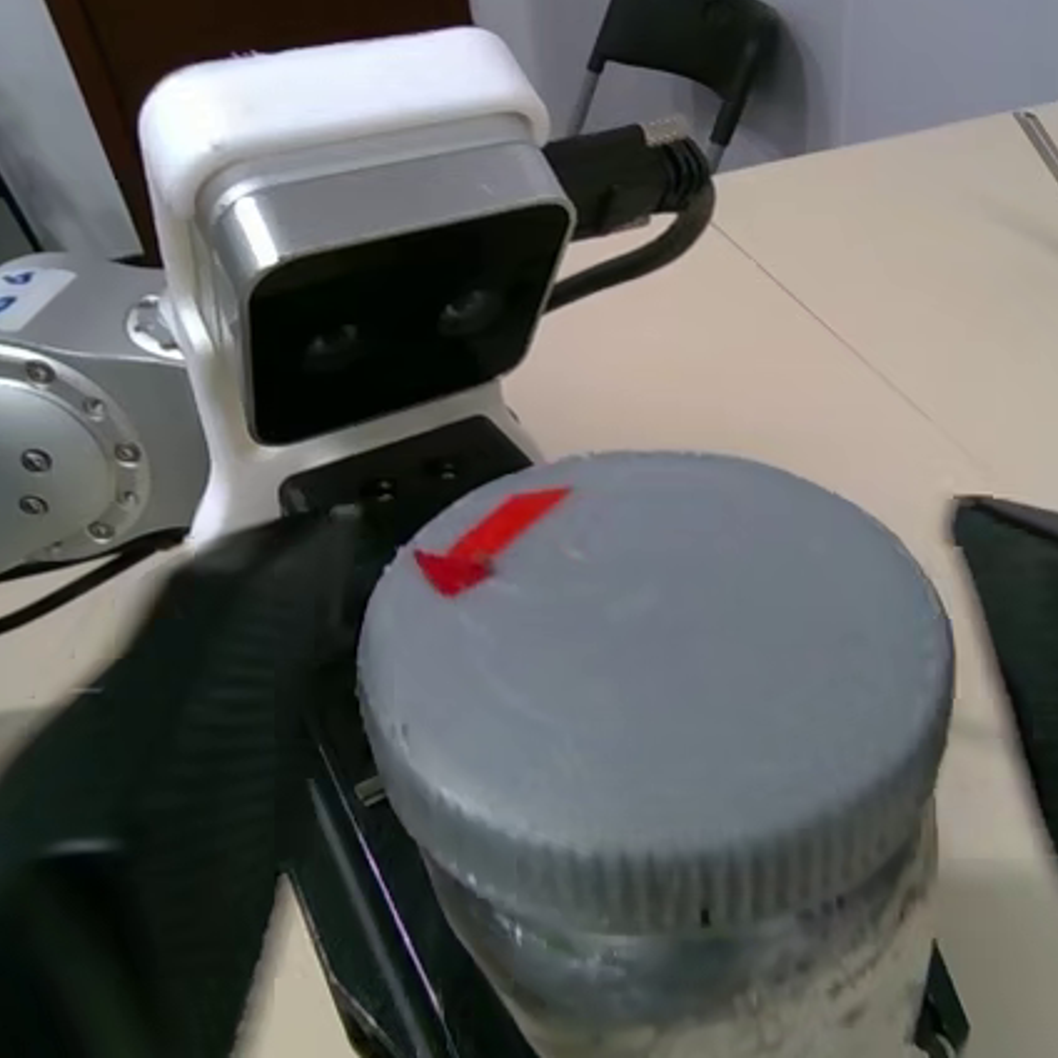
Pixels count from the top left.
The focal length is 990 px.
How wide is the lid, so I know how far to open the claw?
About 1.7 inches.
what depth is the lid at
About 2.9 inches.
